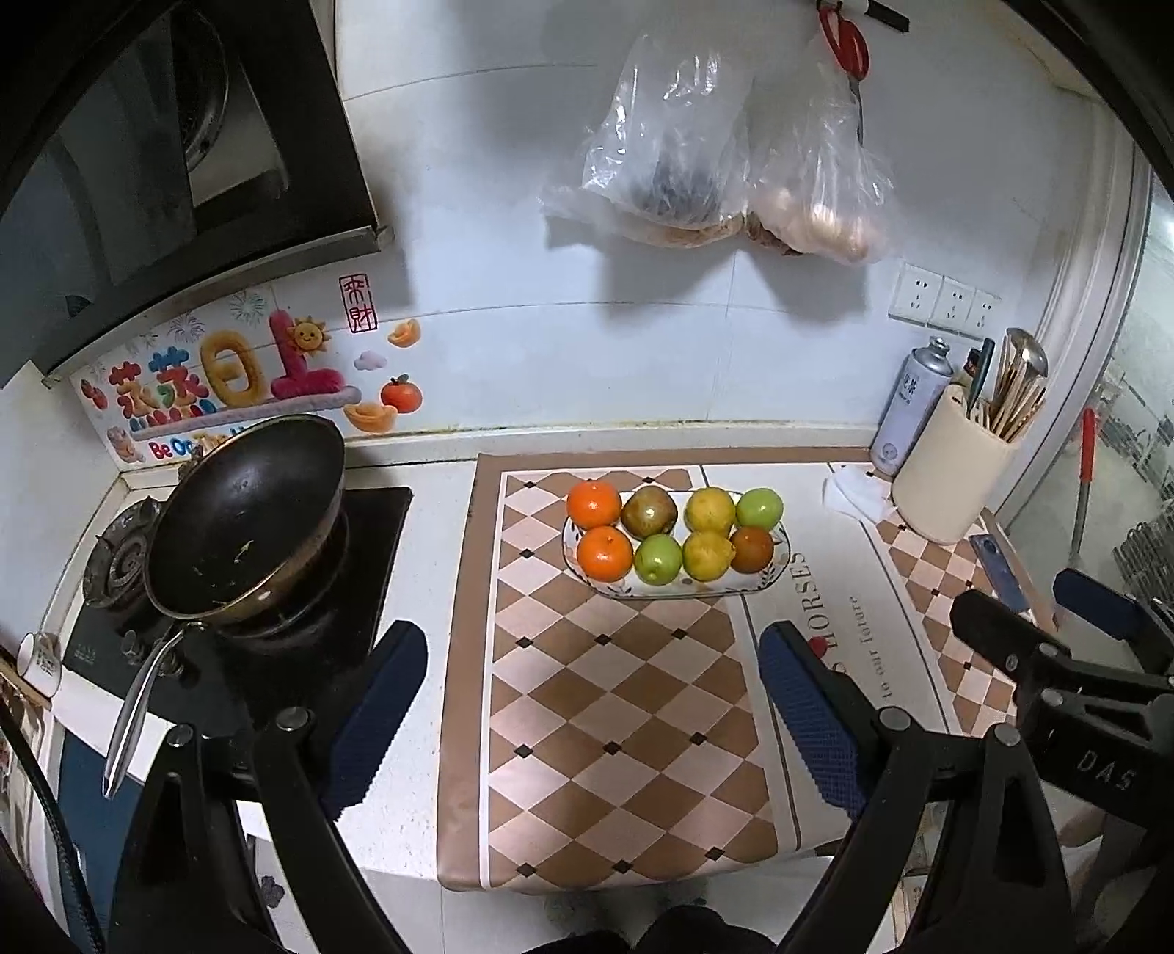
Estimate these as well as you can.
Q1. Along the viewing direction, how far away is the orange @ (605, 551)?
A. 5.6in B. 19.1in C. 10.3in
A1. B.

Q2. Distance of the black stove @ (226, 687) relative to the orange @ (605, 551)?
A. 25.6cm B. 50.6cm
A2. B.

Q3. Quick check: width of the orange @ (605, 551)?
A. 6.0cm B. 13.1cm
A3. A.

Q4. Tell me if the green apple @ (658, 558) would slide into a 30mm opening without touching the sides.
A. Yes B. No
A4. B.

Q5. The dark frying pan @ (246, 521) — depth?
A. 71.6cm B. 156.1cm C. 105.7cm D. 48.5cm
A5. D.

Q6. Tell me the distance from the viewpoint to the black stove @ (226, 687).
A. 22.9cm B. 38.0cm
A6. B.

